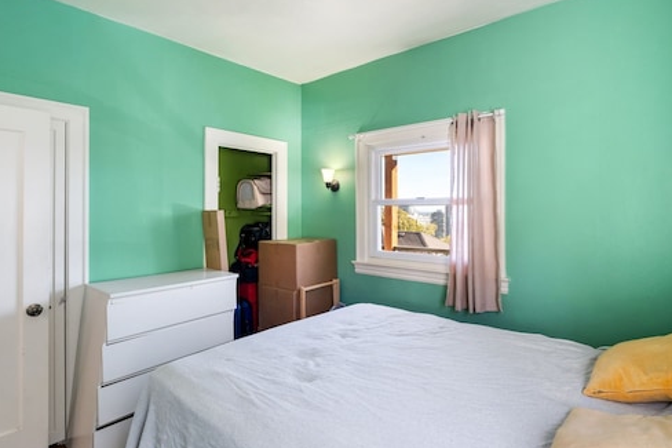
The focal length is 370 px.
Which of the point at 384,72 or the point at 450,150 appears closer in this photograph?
the point at 450,150

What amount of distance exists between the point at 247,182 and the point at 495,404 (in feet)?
10.8

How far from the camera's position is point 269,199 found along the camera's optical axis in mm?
3873

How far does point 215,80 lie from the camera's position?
3156 millimetres

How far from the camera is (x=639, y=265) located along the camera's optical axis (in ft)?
6.34

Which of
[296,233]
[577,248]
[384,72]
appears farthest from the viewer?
[296,233]

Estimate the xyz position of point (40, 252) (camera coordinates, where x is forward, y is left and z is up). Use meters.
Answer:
(2.23, 1.65, -0.16)

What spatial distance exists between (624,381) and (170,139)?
10.1 feet

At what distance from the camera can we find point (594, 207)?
2.08 m

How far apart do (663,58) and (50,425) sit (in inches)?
163

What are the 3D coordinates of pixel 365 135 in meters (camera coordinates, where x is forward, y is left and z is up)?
(3.21, -0.27, 0.78)

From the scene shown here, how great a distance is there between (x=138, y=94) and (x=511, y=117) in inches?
103

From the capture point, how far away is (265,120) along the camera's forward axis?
3515mm

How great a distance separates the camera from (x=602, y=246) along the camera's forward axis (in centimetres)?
205

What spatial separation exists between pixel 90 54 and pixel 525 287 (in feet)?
10.7

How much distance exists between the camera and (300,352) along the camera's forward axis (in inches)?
72.6

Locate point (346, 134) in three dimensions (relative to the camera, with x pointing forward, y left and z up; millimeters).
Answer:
(3391, -111, 836)

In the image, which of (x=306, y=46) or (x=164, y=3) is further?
(x=306, y=46)

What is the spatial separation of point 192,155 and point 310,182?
1.15 m

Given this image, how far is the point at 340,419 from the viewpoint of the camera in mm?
1224

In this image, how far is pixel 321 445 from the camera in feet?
3.60

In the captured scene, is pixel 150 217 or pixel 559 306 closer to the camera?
pixel 559 306

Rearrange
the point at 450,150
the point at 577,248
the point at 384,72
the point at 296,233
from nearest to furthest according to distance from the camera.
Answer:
the point at 577,248
the point at 450,150
the point at 384,72
the point at 296,233
